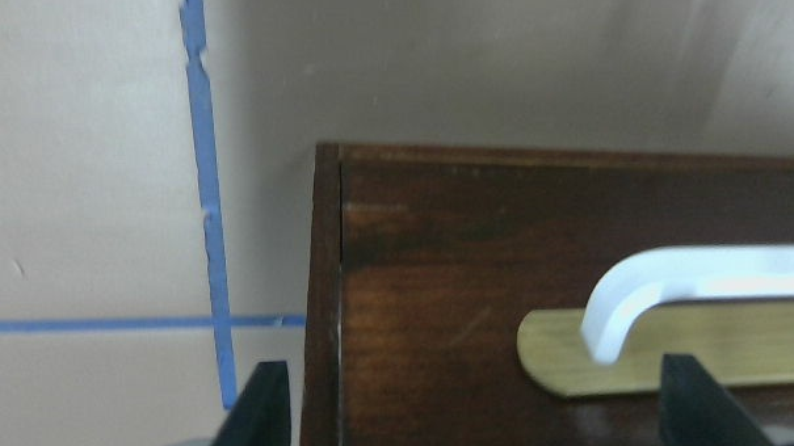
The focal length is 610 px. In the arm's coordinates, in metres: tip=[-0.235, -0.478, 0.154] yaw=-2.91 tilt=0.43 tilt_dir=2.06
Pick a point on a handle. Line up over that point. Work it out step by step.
Handle: pixel (683, 286)
Spot straight below the gripper: (408, 106)
Error right in the image: about 0.077 m
Error up in the image: about -0.010 m
Image right, in the arm's axes = (cos(yaw), sin(yaw)) = (cos(-2.91), sin(-2.91)) = (-0.973, -0.230)
Image up, in the arm's axes = (-sin(yaw), cos(yaw)) = (0.230, -0.973)
Move = error right * image right + error up * image up = 0.077 * (-0.973, -0.230) + (-0.010) * (0.230, -0.973) = (-0.077, -0.008) m
New position = tip + move = (-0.235, -0.478) + (-0.077, -0.008) = (-0.312, -0.486) m
Length of the move = sqrt((-0.077)^2 + (-0.008)^2) = 0.077 m
Lined up before the move (within 0.02 m)? 0.077 >= 0.02, so no
